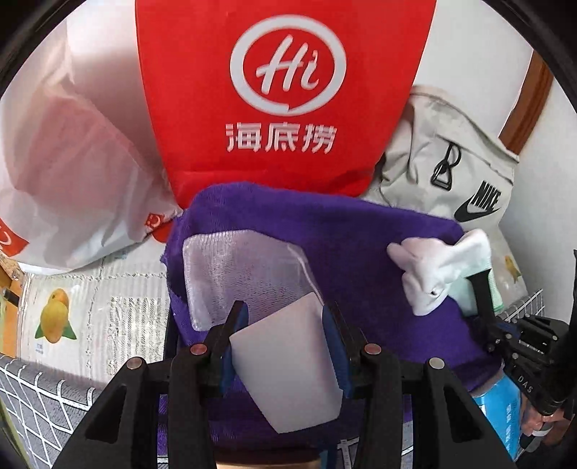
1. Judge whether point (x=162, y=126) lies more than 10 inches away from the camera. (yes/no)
No
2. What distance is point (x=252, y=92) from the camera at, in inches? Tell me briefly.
From the lens, point (x=252, y=92) is about 5.3 inches away.
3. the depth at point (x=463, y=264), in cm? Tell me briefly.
Along the camera's viewing axis, point (x=463, y=264) is 17.5 centimeters out.
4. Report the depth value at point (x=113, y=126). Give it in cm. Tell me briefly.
The estimated depth of point (x=113, y=126) from the camera is 13.3 centimeters.
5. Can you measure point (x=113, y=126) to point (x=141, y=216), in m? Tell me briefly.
Measured in 3D, the distance from point (x=113, y=126) to point (x=141, y=216) is 0.100 meters.
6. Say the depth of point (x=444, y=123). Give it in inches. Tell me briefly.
Relative to the camera, point (x=444, y=123) sits at a depth of 7.2 inches.
